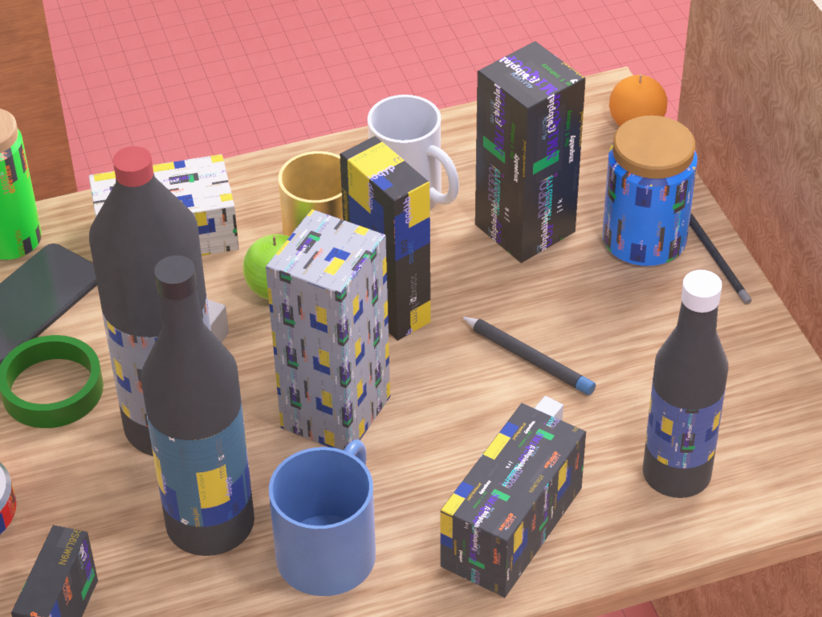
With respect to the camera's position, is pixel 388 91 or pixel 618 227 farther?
pixel 388 91

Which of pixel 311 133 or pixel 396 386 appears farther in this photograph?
pixel 311 133

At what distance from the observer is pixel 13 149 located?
179.0cm

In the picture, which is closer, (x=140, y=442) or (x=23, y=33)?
(x=140, y=442)

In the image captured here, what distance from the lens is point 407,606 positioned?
62.48 inches

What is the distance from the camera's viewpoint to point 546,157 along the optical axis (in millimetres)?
1786

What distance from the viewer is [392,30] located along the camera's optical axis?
11.809 feet

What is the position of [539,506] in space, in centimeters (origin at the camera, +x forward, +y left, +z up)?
(157.9, -10.5, -16.1)

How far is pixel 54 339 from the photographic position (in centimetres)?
176.9

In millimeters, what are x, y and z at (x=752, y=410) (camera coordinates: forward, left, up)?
(1731, -306, -91)

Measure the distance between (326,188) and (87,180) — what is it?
1518 millimetres

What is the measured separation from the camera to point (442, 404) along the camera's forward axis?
1.740 metres

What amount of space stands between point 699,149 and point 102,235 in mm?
823

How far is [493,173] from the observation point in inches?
71.88

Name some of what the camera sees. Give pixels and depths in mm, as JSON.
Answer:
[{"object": "box", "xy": [528, 150], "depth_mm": 1763}]

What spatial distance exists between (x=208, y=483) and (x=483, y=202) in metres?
0.457

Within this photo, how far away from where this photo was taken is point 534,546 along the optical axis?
1609mm

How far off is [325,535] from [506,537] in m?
0.144
